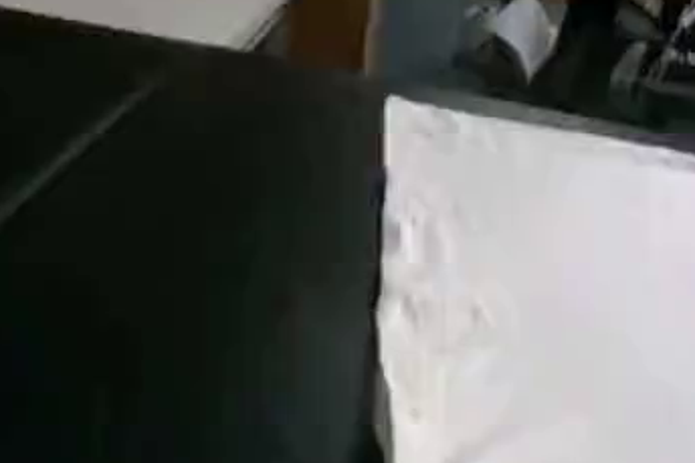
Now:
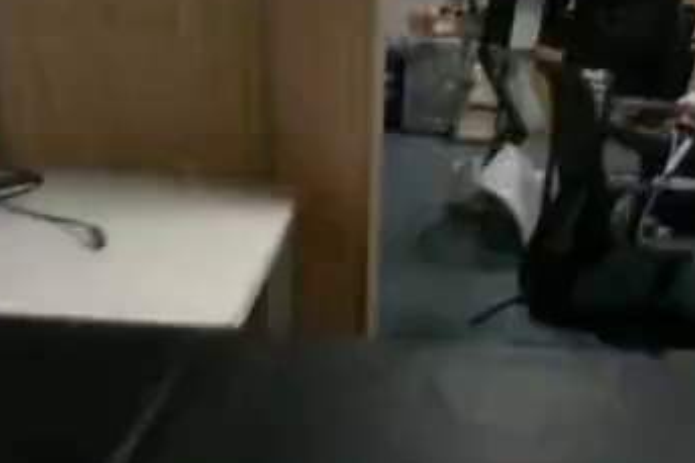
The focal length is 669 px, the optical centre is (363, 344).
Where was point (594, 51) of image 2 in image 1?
out of view
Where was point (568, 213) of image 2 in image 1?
[574, 51]
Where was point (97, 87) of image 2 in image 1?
out of view
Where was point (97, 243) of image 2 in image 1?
out of view
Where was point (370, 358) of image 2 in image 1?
[355, 85]
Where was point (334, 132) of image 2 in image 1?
out of view
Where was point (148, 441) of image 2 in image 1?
[141, 107]
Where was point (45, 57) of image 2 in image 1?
out of view
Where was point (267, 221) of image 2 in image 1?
out of view
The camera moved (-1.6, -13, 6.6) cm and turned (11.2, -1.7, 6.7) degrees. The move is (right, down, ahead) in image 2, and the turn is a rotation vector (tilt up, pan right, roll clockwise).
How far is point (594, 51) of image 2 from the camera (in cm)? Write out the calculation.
Same point in image 1: out of view, so can't triangulate
Depth ≈ 227.7 cm
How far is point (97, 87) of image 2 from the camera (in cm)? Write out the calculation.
Same point in image 1: out of view, so can't triangulate
Depth ≈ 126.4 cm
